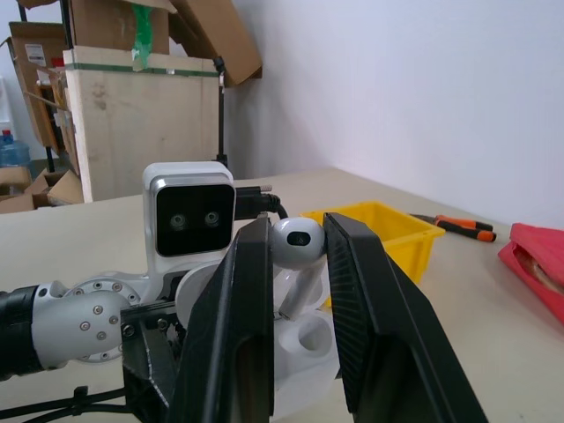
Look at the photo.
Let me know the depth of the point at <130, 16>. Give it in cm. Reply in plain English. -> The point at <130, 16> sits about 88.4 centimetres away.
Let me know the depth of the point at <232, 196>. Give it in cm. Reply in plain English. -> The point at <232, 196> sits about 18.9 centimetres away.
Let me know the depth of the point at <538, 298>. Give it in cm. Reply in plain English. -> The point at <538, 298> sits about 45.2 centimetres away.
